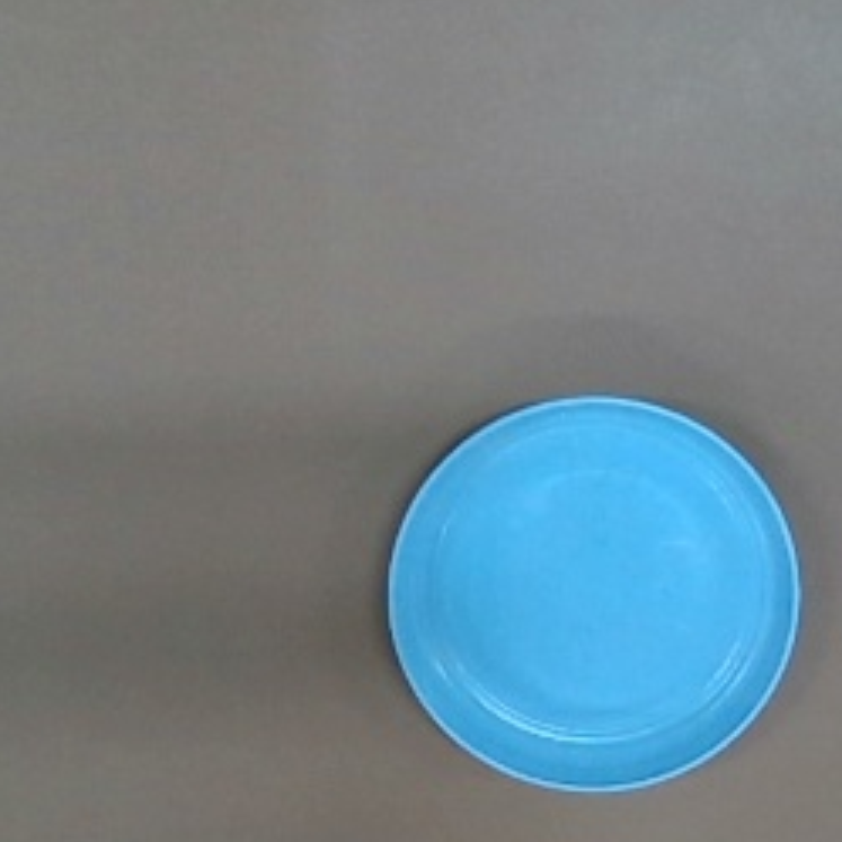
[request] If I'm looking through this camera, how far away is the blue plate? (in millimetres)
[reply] Roughly 650mm.
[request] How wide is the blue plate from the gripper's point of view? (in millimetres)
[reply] Roughly 198mm.
